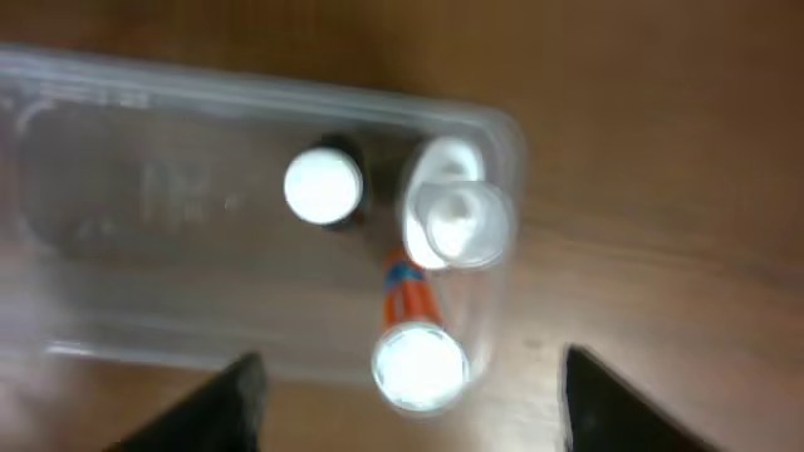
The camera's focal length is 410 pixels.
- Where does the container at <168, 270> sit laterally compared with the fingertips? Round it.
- 16 cm to the left
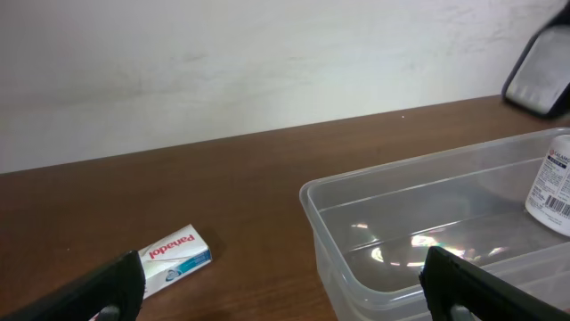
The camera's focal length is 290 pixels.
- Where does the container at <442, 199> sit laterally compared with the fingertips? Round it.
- 17 cm to the right
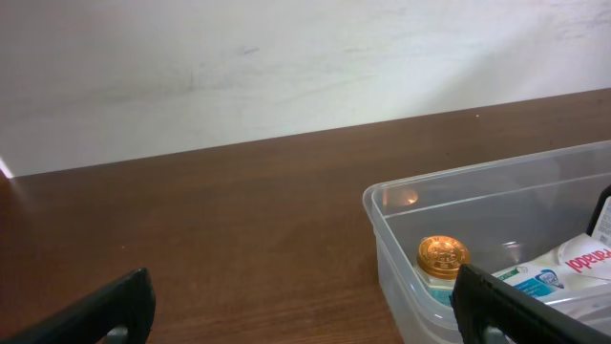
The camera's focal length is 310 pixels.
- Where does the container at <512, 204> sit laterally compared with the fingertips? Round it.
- 19 cm to the right
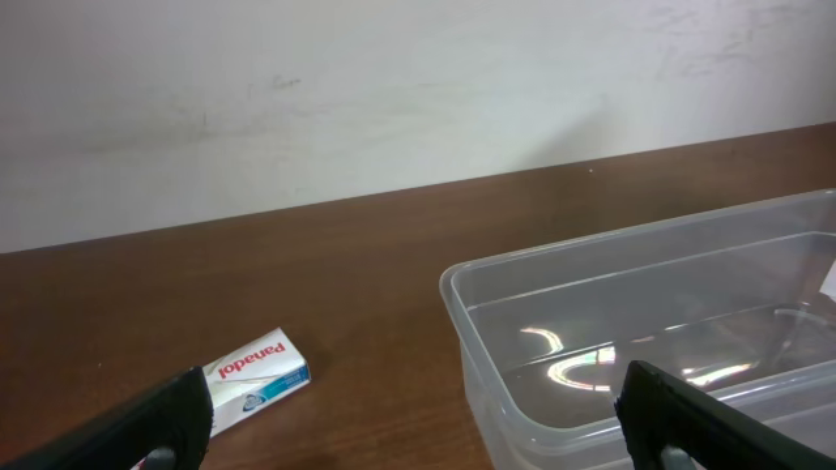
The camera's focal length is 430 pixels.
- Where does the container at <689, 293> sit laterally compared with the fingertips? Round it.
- 21 cm to the right
